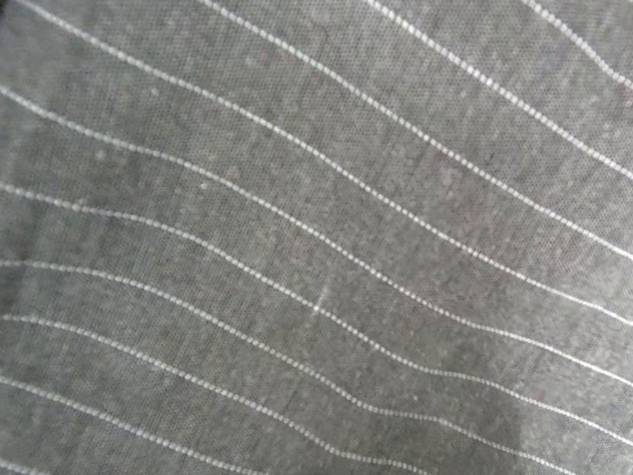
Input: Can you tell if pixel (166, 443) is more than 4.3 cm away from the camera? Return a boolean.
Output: true
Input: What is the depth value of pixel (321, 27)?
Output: 8.7 cm
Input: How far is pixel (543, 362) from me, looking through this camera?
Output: 9.0 cm
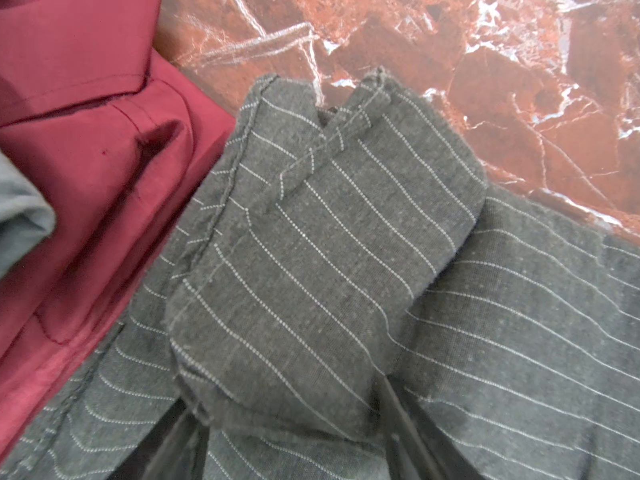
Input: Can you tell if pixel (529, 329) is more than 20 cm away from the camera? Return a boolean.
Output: false
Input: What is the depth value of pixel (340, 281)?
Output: 9.0 cm
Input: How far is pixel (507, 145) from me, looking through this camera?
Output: 14.6 cm
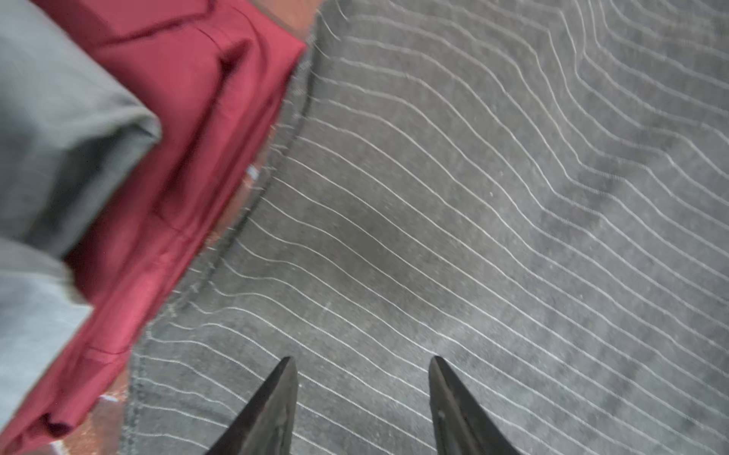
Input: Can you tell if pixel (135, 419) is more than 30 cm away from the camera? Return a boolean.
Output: false
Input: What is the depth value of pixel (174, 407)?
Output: 14.1 cm
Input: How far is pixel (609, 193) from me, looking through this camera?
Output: 15.5 cm
